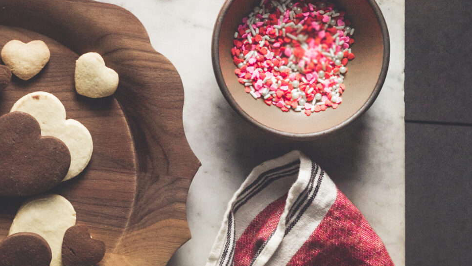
does the camera sit more than 38 centimetres from the bowl of sprinkles at <301, 49>

Yep.

Who's closer to the camera, the surface at <431, 26> or the surface at <187, 64>?

In the comparison between the surface at <431, 26> and the surface at <187, 64>, the closer to the camera is the surface at <187, 64>.

How far into the scene is the surface at <22, 142>, counting from the camera? I need it in cm.

The image puts the surface at <22, 142> at a depth of 87 centimetres.

I'd like the distance from the camera to the surface at <0, 83>. I need it in cm.

The camera depth at the surface at <0, 83> is 87 centimetres.

